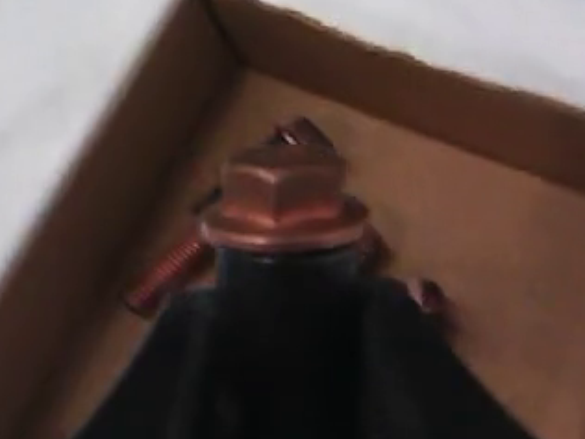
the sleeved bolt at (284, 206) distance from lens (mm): 100
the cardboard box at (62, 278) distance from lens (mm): 240
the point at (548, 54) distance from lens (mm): 265
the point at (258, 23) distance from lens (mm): 240
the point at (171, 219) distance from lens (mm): 264
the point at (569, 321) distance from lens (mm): 245
